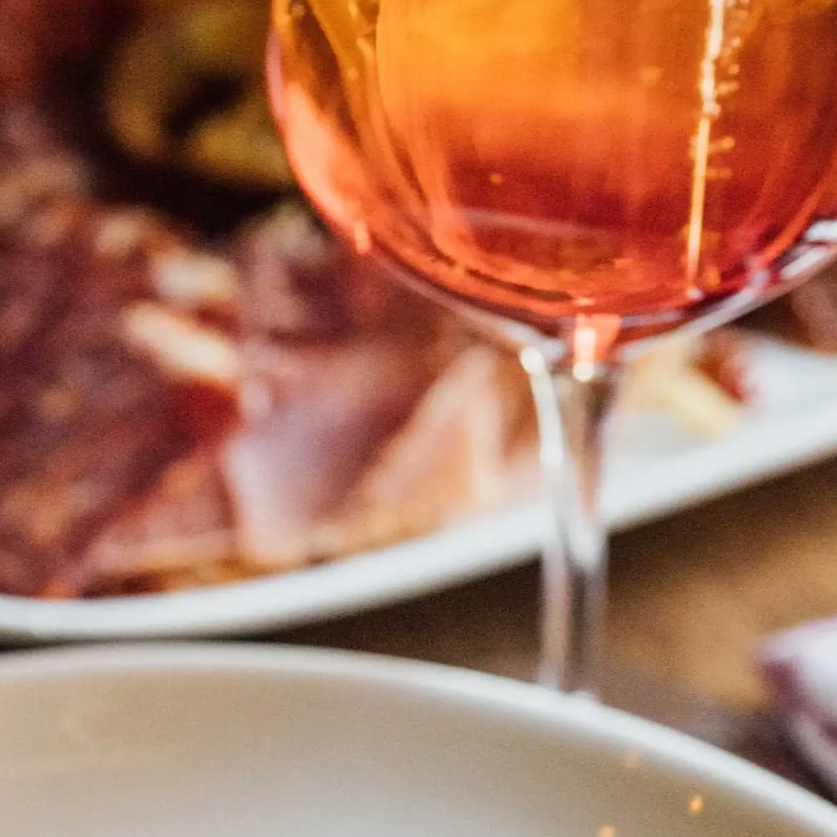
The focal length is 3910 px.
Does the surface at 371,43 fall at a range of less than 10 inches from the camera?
No
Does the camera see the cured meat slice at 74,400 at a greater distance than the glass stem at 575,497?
Yes
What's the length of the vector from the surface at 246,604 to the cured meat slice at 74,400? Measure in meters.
0.056
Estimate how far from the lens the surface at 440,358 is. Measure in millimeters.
642
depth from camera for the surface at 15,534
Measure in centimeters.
61.5
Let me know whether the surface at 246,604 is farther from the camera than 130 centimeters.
No
